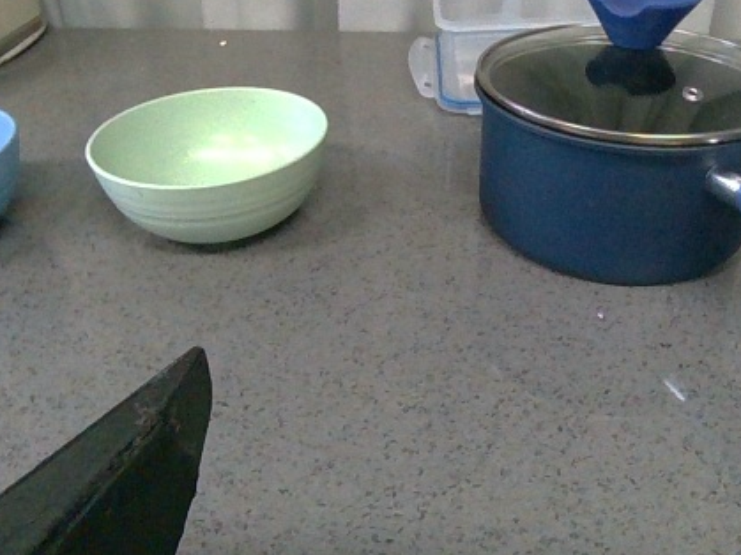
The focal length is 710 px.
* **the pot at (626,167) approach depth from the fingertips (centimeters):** 22
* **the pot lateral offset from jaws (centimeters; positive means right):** 8
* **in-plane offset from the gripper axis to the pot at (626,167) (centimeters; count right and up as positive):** [8, -8]
